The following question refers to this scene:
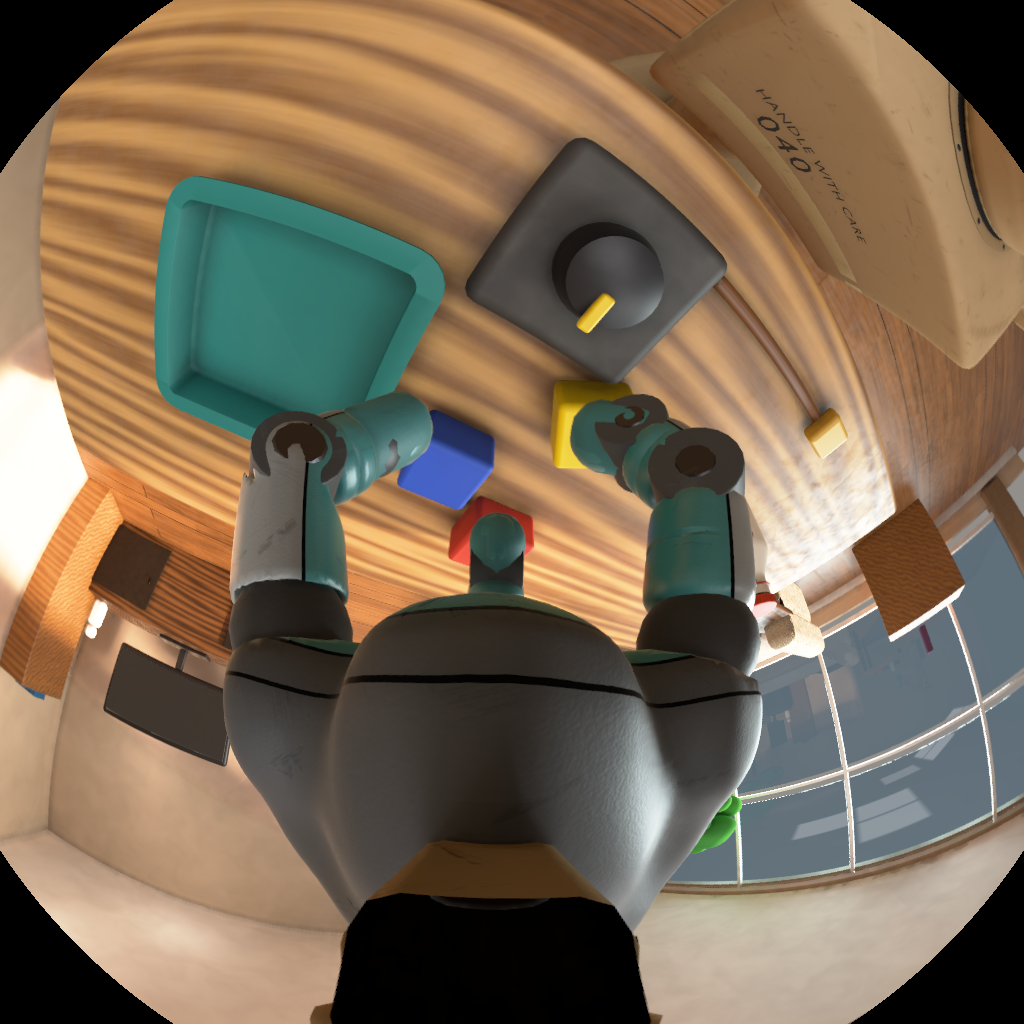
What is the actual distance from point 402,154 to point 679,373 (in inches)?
13.93

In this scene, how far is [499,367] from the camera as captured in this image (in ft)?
1.20

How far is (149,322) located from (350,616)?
2865 mm

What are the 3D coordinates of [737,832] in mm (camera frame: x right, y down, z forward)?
(2353, 3344, 2297)

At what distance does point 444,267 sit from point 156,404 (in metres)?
0.48

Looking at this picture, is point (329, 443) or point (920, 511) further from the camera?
point (920, 511)

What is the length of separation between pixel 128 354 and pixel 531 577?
787 millimetres

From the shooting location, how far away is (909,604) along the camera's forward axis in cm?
148.5

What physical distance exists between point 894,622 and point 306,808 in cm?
327.5

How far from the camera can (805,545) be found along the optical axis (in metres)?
0.63

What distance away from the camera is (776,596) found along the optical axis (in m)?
1.87

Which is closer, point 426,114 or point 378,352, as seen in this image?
point 426,114

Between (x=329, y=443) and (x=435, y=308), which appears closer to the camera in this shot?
(x=329, y=443)

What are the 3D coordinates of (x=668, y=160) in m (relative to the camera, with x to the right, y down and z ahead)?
(0.133, -0.299, 0.192)

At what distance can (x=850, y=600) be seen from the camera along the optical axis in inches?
97.90

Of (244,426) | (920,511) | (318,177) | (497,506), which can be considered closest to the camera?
(318,177)

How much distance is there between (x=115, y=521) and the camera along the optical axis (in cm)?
170.7

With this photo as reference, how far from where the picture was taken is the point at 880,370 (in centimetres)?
98.6

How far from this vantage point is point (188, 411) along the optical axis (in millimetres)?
317

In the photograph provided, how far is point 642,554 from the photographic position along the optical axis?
0.63m

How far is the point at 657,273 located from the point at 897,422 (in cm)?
221.1

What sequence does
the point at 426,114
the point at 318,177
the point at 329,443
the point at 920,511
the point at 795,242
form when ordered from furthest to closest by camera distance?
the point at 920,511 → the point at 795,242 → the point at 318,177 → the point at 426,114 → the point at 329,443

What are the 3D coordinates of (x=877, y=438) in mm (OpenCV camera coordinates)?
(615, -124, 396)
